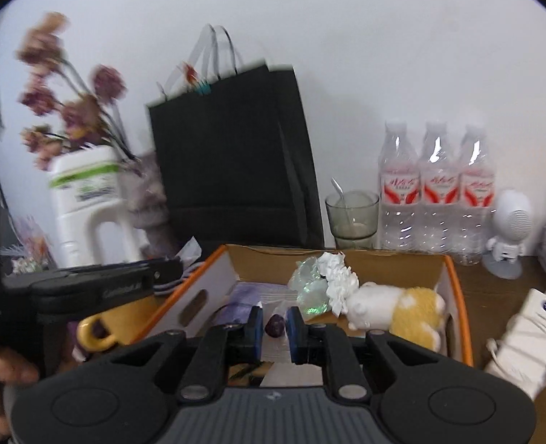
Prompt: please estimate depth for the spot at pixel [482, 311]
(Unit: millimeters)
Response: 267mm or so.

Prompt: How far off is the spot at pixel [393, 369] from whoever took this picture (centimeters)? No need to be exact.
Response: 6cm, roughly.

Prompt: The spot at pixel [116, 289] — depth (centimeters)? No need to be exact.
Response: Roughly 13cm from the viewpoint.

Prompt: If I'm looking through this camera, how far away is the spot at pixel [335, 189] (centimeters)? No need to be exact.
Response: I'd estimate 46cm.

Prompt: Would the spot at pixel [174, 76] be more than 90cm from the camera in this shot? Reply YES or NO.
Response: NO

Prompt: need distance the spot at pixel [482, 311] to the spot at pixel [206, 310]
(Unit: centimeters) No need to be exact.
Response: Estimated: 39cm.

